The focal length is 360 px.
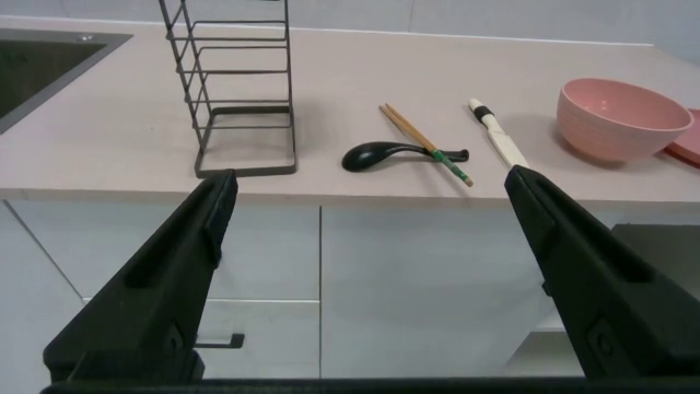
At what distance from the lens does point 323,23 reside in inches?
32.73

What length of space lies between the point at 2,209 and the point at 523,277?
27.34 inches

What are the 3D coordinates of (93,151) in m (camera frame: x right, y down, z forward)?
(-0.320, -0.064, 0.439)

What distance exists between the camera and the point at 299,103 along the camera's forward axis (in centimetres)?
55.6

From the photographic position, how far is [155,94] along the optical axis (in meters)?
0.56

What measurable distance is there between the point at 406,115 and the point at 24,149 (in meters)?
0.51

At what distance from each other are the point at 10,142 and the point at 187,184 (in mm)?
255

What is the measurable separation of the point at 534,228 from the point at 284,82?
0.57m

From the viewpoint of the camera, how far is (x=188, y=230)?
98mm

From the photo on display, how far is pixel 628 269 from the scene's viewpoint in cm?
8.5

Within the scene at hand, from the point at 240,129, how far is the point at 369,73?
293mm

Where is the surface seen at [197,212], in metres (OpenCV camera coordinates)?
(-0.045, 0.003, 0.105)

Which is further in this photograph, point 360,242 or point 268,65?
point 268,65

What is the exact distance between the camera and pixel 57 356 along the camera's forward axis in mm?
64

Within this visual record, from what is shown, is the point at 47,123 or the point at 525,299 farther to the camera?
the point at 525,299

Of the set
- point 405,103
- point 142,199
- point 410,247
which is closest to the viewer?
point 142,199

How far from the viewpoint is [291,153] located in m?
0.45

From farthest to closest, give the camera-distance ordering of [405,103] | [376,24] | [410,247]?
[376,24], [405,103], [410,247]

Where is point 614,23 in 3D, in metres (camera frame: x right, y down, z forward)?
(0.641, -0.437, 0.865)

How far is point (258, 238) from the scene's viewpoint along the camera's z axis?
1.510ft

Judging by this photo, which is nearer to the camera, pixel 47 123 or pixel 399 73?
pixel 47 123

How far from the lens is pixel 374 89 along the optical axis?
61.5cm

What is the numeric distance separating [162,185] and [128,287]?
358 millimetres
